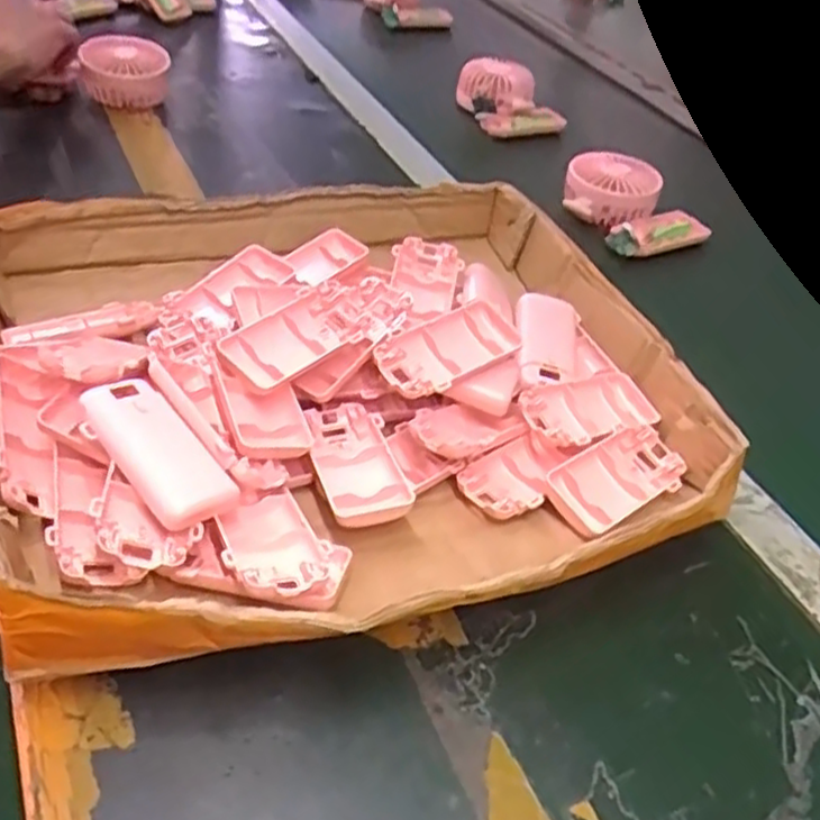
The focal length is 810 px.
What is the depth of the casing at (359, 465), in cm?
46.6
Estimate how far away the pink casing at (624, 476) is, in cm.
47.9
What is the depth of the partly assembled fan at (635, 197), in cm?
74.1
